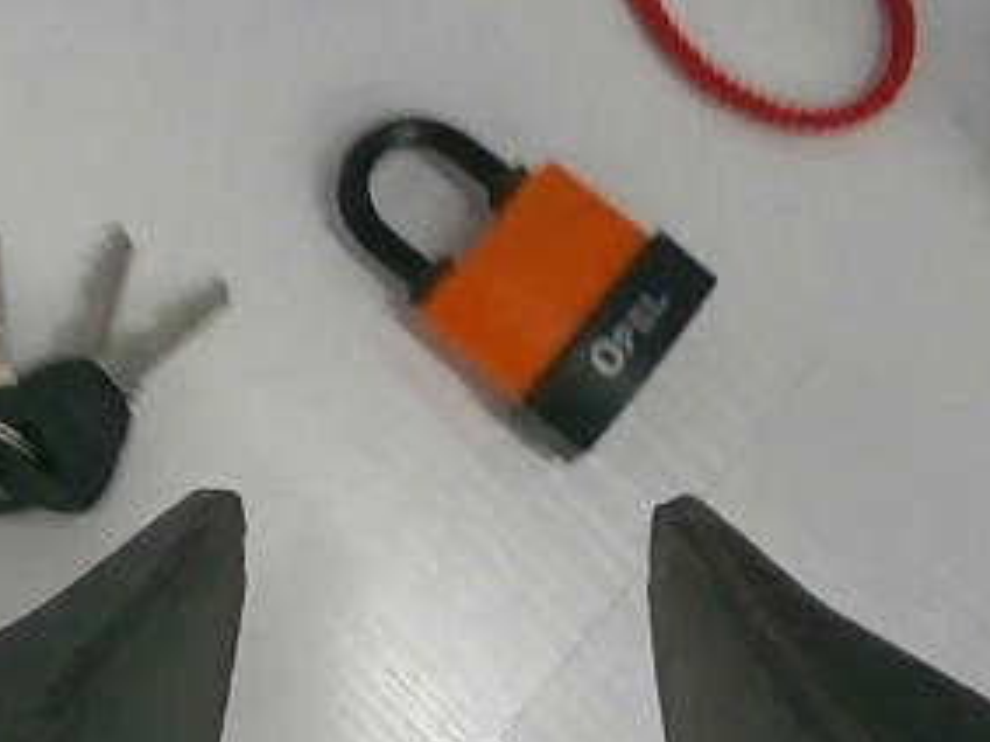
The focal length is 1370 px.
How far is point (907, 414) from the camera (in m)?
0.294
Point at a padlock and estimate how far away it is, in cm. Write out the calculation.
Pixel: (561, 306)
Edge pixels: (361, 136), (648, 371)
Size in the image = sqrt((648 - 361)^2 + (371 - 136)^2) = 371 px
Real size ≈ 7.1 cm
Distance from the camera = focal length * real size / size in the image = 1370 * 7.1 / 371 = 26.2 cm
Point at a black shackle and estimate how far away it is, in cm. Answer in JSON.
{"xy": [432, 138], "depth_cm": 26.8}
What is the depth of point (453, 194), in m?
0.276
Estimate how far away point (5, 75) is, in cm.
25.8
